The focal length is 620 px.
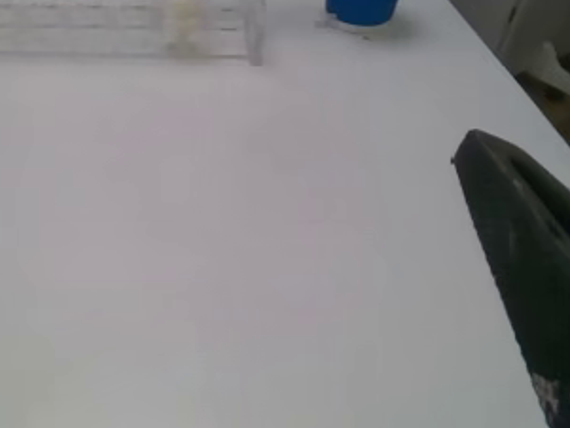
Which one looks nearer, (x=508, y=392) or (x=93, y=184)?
(x=508, y=392)

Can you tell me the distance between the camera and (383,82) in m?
0.483

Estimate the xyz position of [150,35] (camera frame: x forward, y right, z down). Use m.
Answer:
(0.480, -0.108, -0.145)

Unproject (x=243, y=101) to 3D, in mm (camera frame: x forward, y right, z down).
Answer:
(441, -31, -81)

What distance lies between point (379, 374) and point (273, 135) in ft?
0.592

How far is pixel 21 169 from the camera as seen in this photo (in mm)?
358

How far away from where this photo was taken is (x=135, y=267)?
1.042 ft

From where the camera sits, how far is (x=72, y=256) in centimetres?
31.6

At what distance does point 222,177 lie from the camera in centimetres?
37.9

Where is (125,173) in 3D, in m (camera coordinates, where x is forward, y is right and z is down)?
(0.369, -0.098, -0.025)

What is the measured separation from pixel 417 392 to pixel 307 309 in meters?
0.061

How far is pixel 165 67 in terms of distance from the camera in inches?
18.26

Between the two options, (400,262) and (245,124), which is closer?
(400,262)

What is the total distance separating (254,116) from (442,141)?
12.6cm

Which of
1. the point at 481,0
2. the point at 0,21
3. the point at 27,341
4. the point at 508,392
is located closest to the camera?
the point at 27,341

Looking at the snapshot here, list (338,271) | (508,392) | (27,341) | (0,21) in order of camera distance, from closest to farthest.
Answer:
1. (27,341)
2. (508,392)
3. (338,271)
4. (0,21)

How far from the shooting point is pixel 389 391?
0.291 meters

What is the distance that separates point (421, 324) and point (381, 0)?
1.016 ft

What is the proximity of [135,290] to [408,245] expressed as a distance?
152 millimetres

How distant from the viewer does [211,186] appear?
37.1cm

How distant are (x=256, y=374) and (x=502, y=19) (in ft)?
5.280

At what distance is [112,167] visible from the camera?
14.59 inches

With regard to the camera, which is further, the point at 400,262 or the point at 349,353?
the point at 400,262
